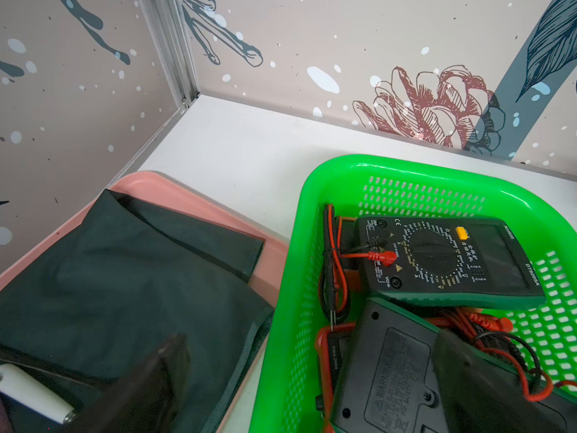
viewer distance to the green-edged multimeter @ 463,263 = 23.7 cm
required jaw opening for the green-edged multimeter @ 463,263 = 8.2 cm
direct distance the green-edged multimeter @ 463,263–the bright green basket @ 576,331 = 9.9 cm
